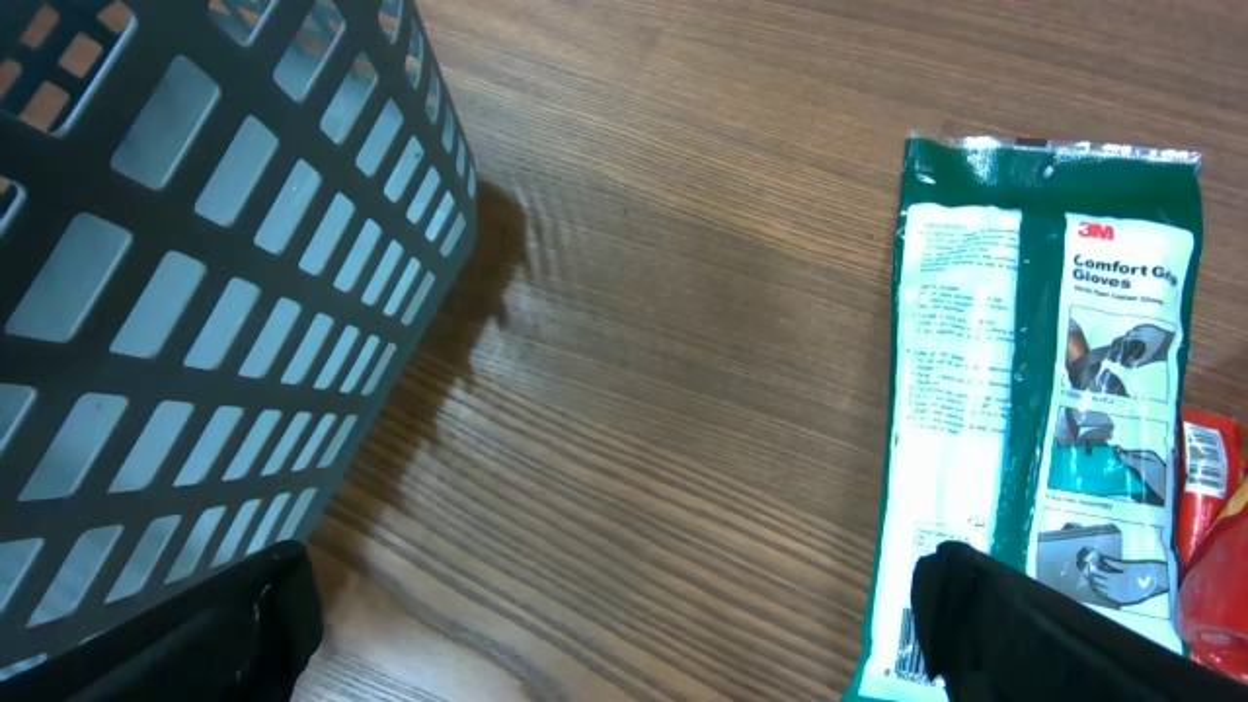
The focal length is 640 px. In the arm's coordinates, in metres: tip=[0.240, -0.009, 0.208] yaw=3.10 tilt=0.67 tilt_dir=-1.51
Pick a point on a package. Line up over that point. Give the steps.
Package: at (1050, 231)
Going straight down, the gripper lands at: (657, 516)
Offset right in the image ≈ 0.190 m
Offset up in the image ≈ 0.136 m
Image right, in the arm's axes = (cos(yaw), sin(yaw)) = (cos(3.10), sin(3.10)) = (-0.999, 0.042)
Image up, in the arm's axes = (-sin(yaw), cos(yaw)) = (-0.042, -0.999)
Move = offset right × image right + offset up × image up = 0.190 × (-0.999, 0.042) + 0.136 × (-0.042, -0.999) = (-0.196, -0.128) m
New position = tip + move = (0.240, -0.009) + (-0.196, -0.128) = (0.044, -0.137) m
Distance to move = √((-0.196)² + (-0.128)²) = 0.234 m
Lined up before moving (within 0.02 m)? 0.234 ≥ 0.02, so no
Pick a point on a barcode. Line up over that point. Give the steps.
Barcode: at (1206, 451)
Going straight down, the gripper lands at: (657, 516)
Offset right in the image ≈ 0.247 m
Offset up in the image ≈ 0.032 m
Image right, in the arm's axes = (cos(yaw), sin(yaw)) = (cos(3.10), sin(3.10)) = (-0.999, 0.042)
Image up, in the arm's axes = (-sin(yaw), cos(yaw)) = (-0.042, -0.999)
Move = offset right × image right + offset up × image up = 0.247 × (-0.999, 0.042) + 0.032 × (-0.042, -0.999) = (-0.248, -0.022) m
New position = tip + move = (0.240, -0.009) + (-0.248, -0.022) = (-0.008, -0.031) m
Distance to move = √((-0.248)² + (-0.022)²) = 0.249 m
Lined up before moving (within 0.02 m)? 0.249 ≥ 0.02, so no
